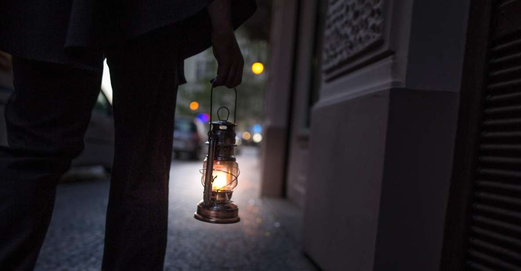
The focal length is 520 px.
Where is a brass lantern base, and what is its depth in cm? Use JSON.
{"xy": [218, 212], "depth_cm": 118.8}
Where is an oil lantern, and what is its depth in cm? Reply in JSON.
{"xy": [220, 172], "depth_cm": 128.1}
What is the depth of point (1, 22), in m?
1.049
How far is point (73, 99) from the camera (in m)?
1.102
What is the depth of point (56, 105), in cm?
108.6
